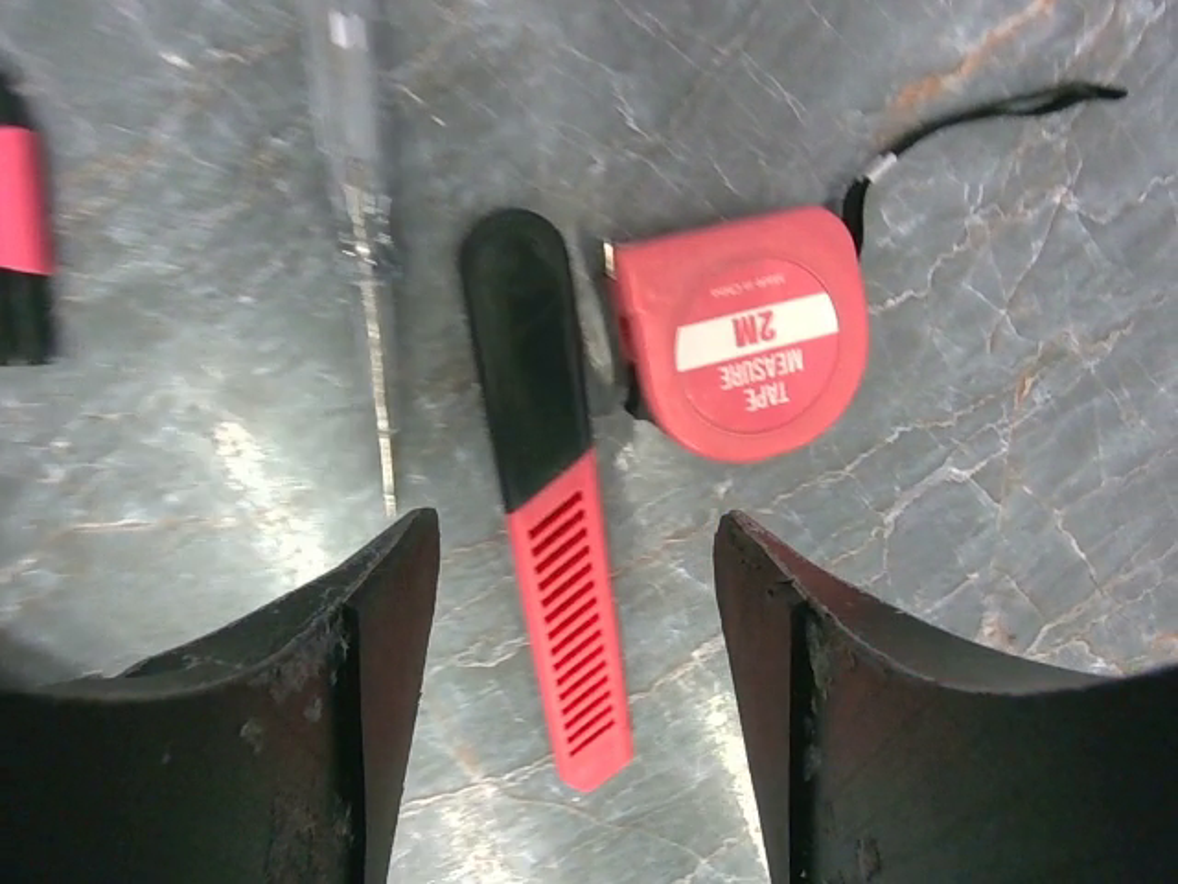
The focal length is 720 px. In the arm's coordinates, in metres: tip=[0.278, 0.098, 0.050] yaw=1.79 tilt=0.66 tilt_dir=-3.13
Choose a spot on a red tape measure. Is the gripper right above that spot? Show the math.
Red tape measure: at (746, 361)
Spot straight below the gripper: (558, 492)
Gap right in the image ≈ 0.045 m
Gap up in the image ≈ 0.031 m
Image right, in the arm's axes = (cos(yaw), sin(yaw)) = (cos(1.79), sin(1.79)) = (-0.217, 0.976)
Image up, in the arm's axes = (-sin(yaw), cos(yaw)) = (-0.976, -0.217)
Move = gap right × image right + gap up × image up = 0.045 × (-0.217, 0.976) + 0.031 × (-0.976, -0.217) = (-0.040, 0.037) m
New position = tip + move = (0.278, 0.098) + (-0.040, 0.037) = (0.238, 0.135) m
Distance to move = √((-0.040)² + 0.037²) = 0.054 m
Lined up (within 0.02 m)? 0.054 ≥ 0.02, so no
